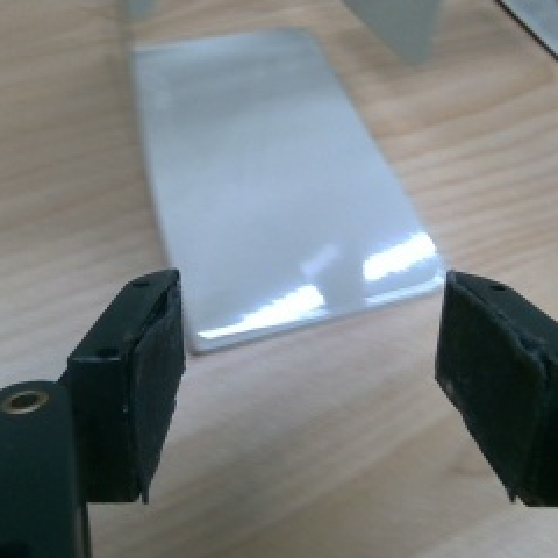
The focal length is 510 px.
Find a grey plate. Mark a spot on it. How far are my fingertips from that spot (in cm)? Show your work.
Where the fingertips would meet: at (306, 313), depth ≈ 11.4 cm
Grey plate: at (298, 242), depth ≈ 16.2 cm
Ahead = object depth − fingertip depth = 16.2 − 11.4 = 4.8 cm
Right of the fingertips ≈ 0.2 cm
Down from the fingertips ≈ -1.9 cm
Distance = √(ahead² + right² + down²) = √(4.8² + 0.2² + (-1.9)²) = 5.2 cm
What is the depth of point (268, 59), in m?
0.209
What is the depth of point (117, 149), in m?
0.175
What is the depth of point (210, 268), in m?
0.153
